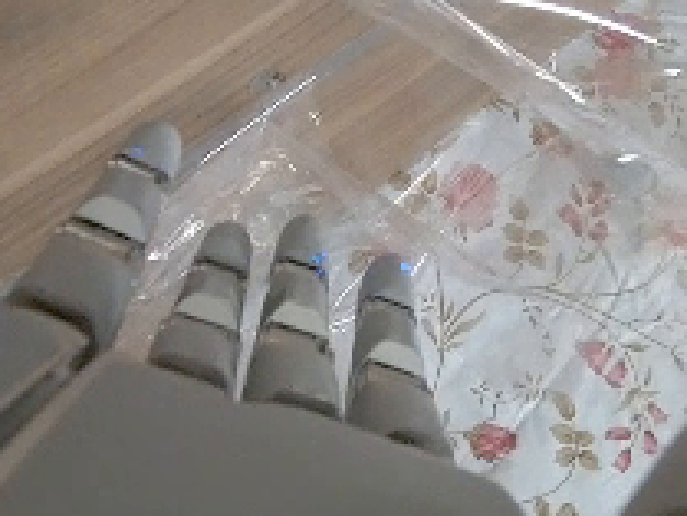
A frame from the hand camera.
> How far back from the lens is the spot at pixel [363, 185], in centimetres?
67.5 cm
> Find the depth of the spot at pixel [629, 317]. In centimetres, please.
68.9 cm
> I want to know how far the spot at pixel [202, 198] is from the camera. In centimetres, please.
46.8 cm
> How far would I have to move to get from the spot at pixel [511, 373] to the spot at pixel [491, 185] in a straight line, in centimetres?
17.0 cm
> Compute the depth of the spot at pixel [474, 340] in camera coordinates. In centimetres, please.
69.4 cm
